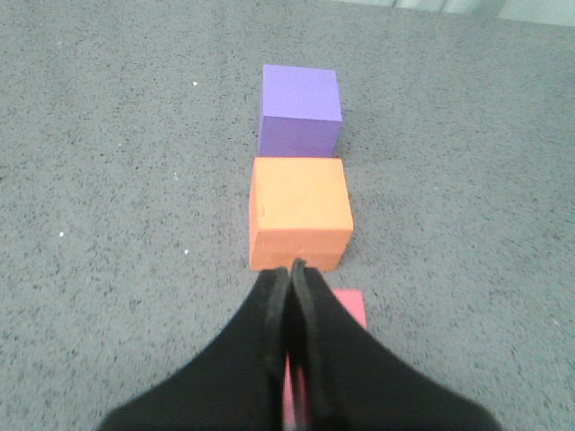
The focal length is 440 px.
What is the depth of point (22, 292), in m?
0.29
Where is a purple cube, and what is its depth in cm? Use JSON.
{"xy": [300, 109], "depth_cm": 33.8}
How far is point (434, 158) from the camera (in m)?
0.41
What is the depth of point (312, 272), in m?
0.12
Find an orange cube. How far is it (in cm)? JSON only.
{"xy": [300, 211], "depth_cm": 28.2}
